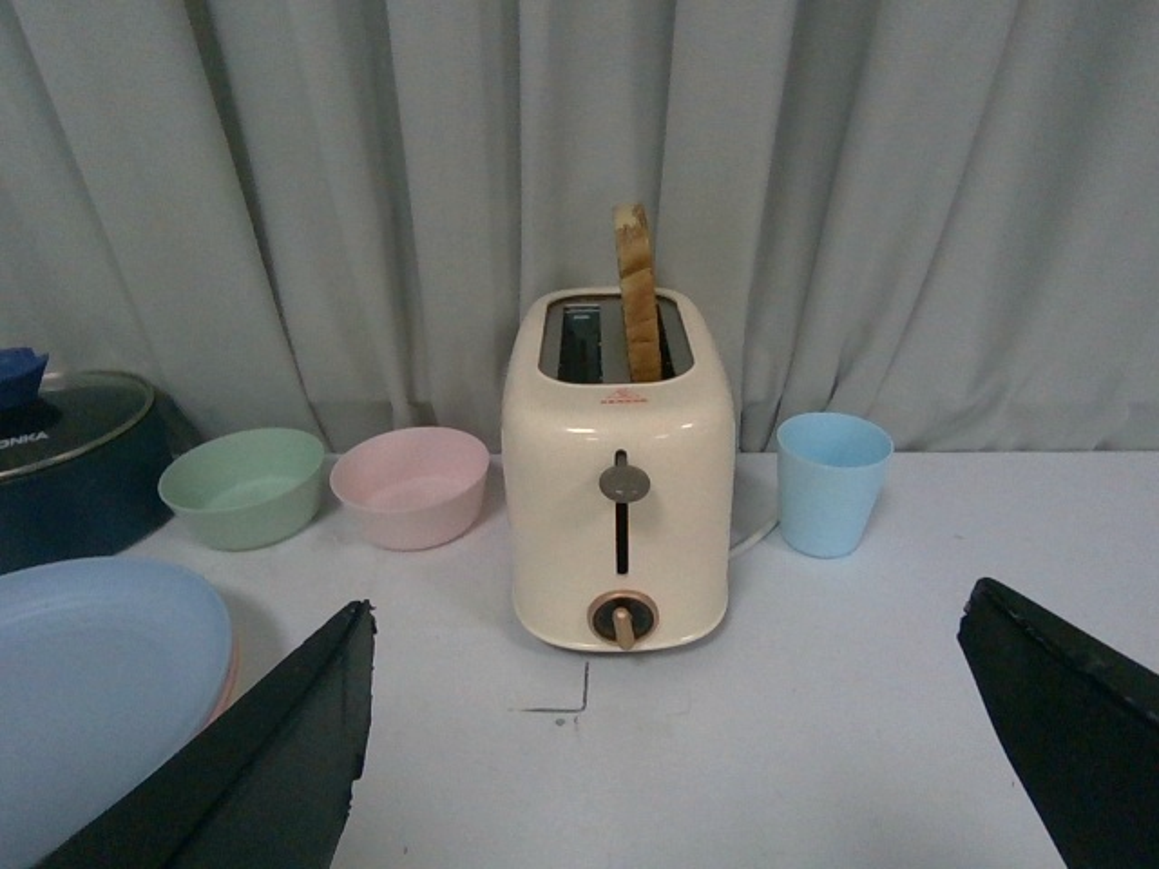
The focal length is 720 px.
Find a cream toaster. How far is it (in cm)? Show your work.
Pixel: (618, 466)
Opposite edges: (504, 469), (732, 469)
Size in the image = 732 - 504 = 228 px
Real size ≈ 12.2 cm
Depth = focal length * real size / size in the image = 720 * 12.2 / 228 = 38.5 cm
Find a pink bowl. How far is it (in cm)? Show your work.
Pixel: (411, 484)
Opposite edges: (332, 488), (482, 488)
Size in the image = 482 - 332 = 150 px
Real size ≈ 11.4 cm
Depth = focal length * real size / size in the image = 720 * 11.4 / 150 = 54.7 cm
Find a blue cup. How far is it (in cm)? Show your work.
Pixel: (835, 498)
Opposite edges: (834, 413), (834, 556)
Size in the image = 556 - 413 = 143 px
Real size ≈ 10.2 cm
Depth = focal length * real size / size in the image = 720 * 10.2 / 143 = 51.4 cm
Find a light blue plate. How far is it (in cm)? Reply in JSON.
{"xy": [114, 643], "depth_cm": 43.6}
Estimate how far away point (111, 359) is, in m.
0.59
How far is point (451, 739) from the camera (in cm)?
38.6
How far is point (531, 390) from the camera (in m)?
0.39
